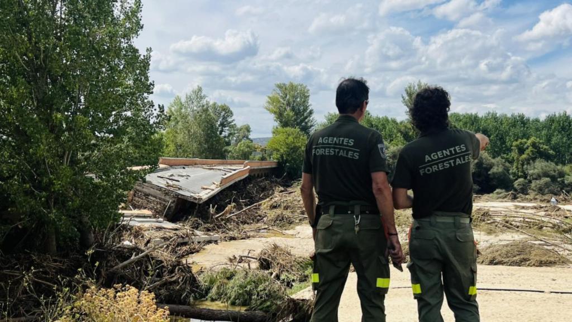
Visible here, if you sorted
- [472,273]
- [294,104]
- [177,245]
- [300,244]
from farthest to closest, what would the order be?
[294,104] > [300,244] > [177,245] > [472,273]

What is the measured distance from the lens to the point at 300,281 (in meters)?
9.92

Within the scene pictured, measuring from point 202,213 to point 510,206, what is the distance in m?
12.7

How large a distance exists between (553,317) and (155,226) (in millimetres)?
10706

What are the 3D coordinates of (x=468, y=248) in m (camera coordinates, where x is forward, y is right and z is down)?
(4.00, 1.46, 0.70)

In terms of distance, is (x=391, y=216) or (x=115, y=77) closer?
(x=391, y=216)

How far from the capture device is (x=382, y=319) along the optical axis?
160 inches

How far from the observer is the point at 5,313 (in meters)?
6.18

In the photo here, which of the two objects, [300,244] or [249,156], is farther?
[249,156]

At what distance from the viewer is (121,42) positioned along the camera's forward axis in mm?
9203

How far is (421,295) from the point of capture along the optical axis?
4008 mm

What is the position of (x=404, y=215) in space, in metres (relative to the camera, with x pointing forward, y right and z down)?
(16.12, 3.80, 1.75)

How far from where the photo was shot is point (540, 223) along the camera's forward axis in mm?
14203

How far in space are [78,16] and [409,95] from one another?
40.3 m

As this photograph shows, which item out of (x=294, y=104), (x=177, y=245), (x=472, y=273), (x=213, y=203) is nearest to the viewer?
(x=472, y=273)

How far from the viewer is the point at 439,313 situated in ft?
13.1

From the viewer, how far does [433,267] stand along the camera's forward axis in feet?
13.1

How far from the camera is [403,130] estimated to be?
45719mm

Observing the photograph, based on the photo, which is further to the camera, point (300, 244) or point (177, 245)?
point (300, 244)

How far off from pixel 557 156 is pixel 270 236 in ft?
119

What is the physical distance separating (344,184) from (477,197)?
24.6m

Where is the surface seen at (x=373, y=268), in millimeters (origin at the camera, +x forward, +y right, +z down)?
(4090, 718, 873)

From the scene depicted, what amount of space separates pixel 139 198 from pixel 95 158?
10.0 metres
